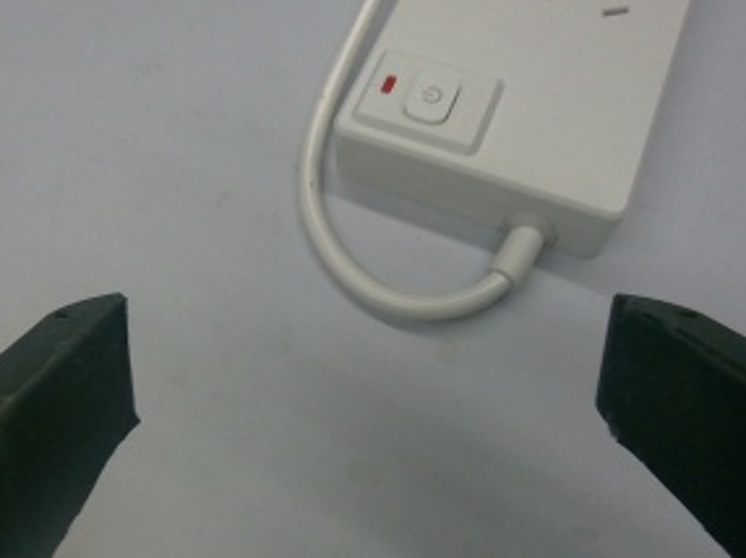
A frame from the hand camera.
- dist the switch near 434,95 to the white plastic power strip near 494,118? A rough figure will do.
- Roughly 2 cm.
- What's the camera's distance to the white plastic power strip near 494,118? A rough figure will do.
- Roughly 16 cm.
